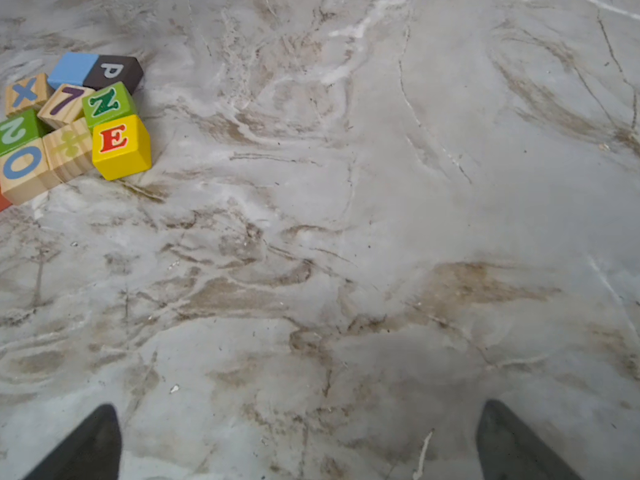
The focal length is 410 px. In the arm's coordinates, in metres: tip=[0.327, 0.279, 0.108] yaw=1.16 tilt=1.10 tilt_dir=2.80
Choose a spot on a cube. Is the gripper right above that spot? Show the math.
Cube: pixel (122, 156)
Spot straight below the gripper: (328, 463)
Offset right in the image ≈ -0.117 m
Offset up in the image ≈ 0.141 m
Image right, in the arm's axes = (cos(yaw), sin(yaw)) = (cos(1.16), sin(1.16)) = (0.399, 0.917)
Image up, in the arm's axes = (-sin(yaw), cos(yaw)) = (-0.917, 0.399)
Move = offset right × image right + offset up × image up = -0.117 × (0.399, 0.917) + 0.141 × (-0.917, 0.399) = (-0.176, -0.051) m
New position = tip + move = (0.327, 0.279) + (-0.176, -0.051) = (0.151, 0.228) m
Length of the move = √((-0.176)² + (-0.051)²) = 0.183 m
Lined up (within 0.02 m)? 0.183 ≥ 0.02, so no
